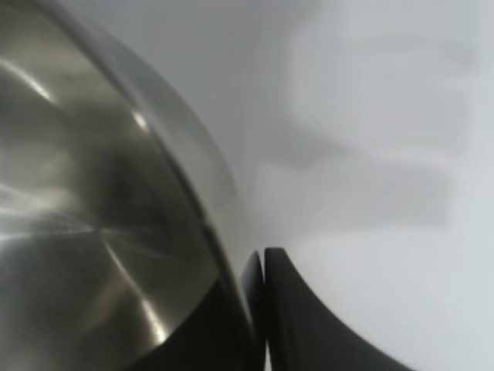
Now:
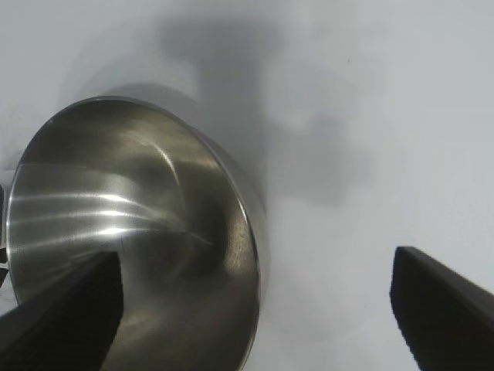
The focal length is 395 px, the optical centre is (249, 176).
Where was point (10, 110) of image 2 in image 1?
out of view
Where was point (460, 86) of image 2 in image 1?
out of view
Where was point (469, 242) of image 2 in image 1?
out of view
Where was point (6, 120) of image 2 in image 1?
out of view
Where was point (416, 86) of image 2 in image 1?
out of view
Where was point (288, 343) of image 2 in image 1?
out of view
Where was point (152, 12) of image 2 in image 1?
out of view
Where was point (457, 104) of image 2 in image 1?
out of view
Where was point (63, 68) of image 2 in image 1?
out of view
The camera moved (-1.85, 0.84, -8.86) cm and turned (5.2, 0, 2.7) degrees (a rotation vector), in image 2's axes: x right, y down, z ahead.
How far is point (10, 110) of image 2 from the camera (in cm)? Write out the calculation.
In image 1: out of view, so can't triangulate
Depth by eye ≈ 37.1 cm
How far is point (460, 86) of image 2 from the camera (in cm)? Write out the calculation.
In image 1: out of view, so can't triangulate
Depth by eye ≈ 24.0 cm
